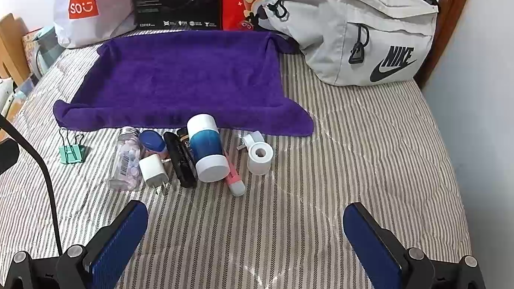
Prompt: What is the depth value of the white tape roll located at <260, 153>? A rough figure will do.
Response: 27cm.

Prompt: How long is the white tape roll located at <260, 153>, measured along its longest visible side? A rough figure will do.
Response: 4cm.

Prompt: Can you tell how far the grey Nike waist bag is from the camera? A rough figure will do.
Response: 30cm.

